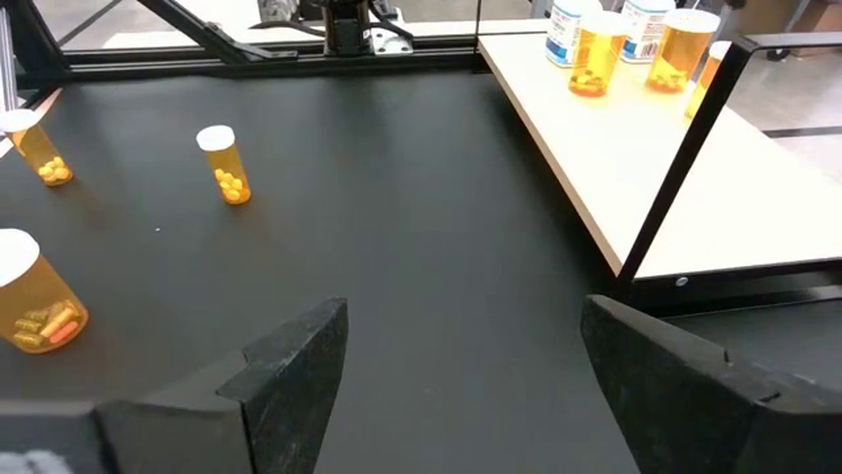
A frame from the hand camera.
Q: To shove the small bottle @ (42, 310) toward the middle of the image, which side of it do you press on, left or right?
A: Left
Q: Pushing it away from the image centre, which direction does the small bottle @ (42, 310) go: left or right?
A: Left
